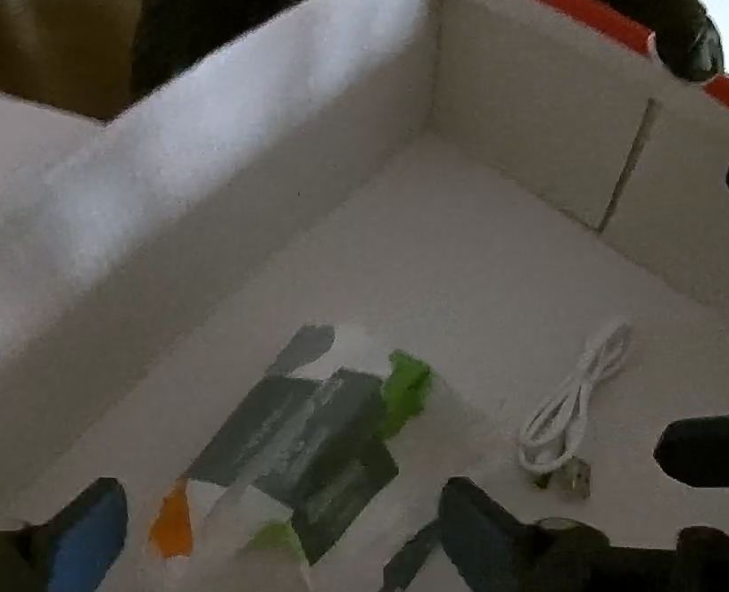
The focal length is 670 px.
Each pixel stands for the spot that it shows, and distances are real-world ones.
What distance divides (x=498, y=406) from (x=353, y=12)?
0.505ft

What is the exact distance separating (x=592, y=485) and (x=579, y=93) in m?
0.15

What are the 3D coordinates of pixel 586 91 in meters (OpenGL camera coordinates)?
(0.089, 0.081, -0.246)

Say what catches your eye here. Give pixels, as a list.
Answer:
- coiled white USB cable [567, 415]

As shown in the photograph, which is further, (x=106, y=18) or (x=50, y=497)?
(x=106, y=18)

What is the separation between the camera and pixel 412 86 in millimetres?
288

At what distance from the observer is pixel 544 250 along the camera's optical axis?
0.29m

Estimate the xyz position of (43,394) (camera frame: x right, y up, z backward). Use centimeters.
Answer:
(-10.3, -3.1, -19.7)

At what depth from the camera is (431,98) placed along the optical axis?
309mm

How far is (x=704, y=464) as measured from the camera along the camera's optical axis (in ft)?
0.41

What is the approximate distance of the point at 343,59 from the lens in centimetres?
23.7

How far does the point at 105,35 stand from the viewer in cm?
169.2

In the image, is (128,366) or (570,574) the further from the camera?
(128,366)

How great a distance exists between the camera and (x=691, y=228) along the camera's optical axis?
0.25 meters

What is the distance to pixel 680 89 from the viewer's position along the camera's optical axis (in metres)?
0.22

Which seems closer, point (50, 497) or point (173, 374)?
point (50, 497)

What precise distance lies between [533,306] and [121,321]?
0.533 feet

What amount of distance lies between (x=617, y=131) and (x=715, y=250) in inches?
2.50
